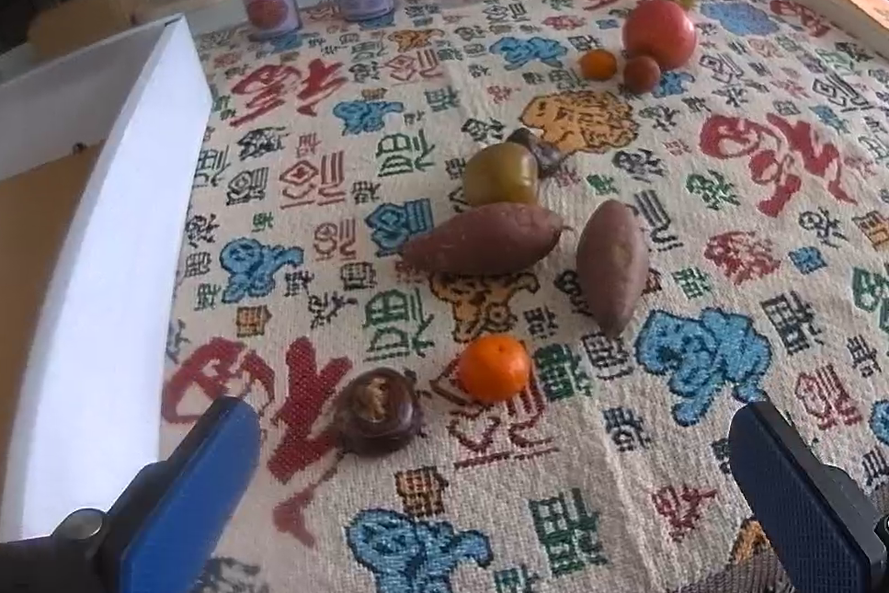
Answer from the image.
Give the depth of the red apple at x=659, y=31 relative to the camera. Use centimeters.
around 45.2 cm
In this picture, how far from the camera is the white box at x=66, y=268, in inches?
around 8.3 in
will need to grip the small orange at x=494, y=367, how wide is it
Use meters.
around 0.036 m
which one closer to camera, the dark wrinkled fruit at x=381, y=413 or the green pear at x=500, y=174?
the dark wrinkled fruit
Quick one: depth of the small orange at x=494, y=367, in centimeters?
around 25.8 cm
